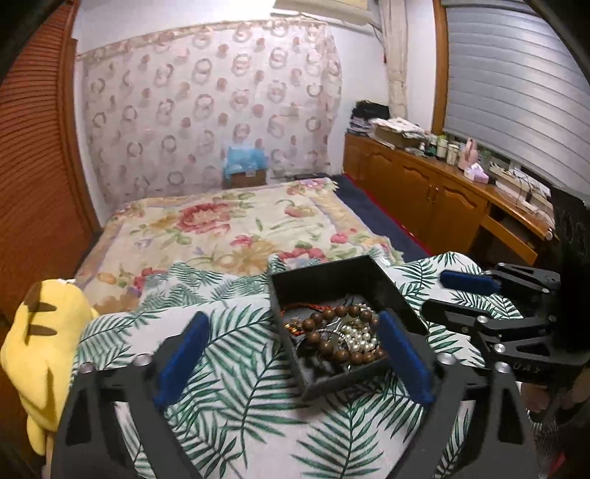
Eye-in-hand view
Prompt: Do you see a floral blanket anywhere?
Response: Yep

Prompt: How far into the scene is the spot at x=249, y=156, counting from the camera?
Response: 179.5 cm

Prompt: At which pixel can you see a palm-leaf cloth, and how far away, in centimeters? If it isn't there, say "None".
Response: x=236, y=372, 20.4 cm

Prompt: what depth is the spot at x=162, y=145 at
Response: 150.1 cm

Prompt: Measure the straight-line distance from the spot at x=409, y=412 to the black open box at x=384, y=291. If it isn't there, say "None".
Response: 14.2 cm

